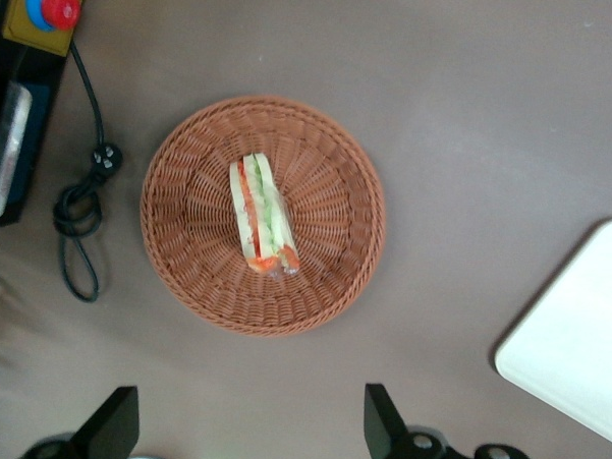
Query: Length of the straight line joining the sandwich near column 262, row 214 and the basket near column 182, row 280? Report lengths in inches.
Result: About 5.8 in, straight-line.
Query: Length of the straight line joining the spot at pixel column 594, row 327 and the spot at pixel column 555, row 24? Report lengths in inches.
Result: About 15.6 in, straight-line.
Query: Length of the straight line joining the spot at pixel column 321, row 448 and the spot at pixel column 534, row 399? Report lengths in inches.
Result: About 12.6 in, straight-line.
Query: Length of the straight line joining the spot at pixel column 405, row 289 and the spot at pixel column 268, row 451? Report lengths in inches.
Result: About 13.0 in, straight-line.
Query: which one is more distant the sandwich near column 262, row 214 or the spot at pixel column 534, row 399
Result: The spot at pixel column 534, row 399 is farther.
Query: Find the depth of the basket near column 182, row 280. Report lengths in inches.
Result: The camera is 19.7 in from the basket near column 182, row 280.
